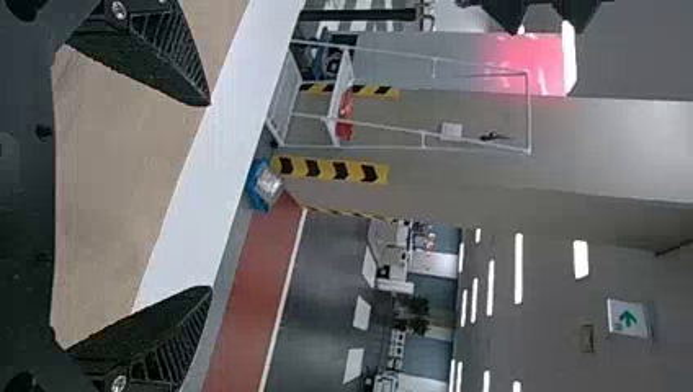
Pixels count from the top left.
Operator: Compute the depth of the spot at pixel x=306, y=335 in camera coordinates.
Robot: approx. 369.6 cm
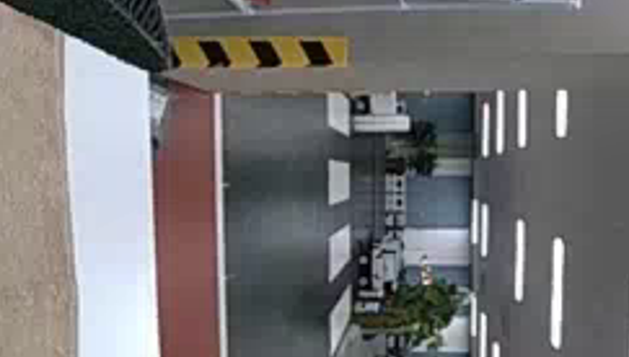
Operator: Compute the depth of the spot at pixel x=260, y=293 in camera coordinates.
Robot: approx. 393.4 cm
